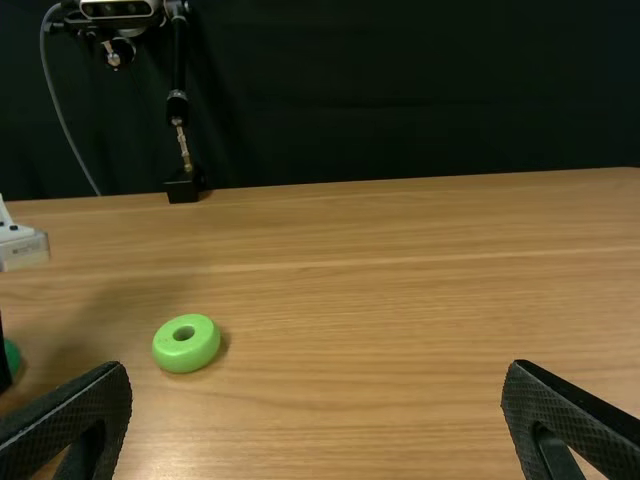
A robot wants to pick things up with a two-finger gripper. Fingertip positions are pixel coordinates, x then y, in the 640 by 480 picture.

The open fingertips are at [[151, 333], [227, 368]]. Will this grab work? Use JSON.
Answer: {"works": true}

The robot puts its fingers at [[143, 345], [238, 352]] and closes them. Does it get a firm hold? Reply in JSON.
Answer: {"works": true}

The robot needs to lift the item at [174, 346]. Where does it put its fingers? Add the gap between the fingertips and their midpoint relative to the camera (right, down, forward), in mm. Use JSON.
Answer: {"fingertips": [[141, 366], [232, 332]], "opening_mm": 74, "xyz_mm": [-103, 88, 318]}

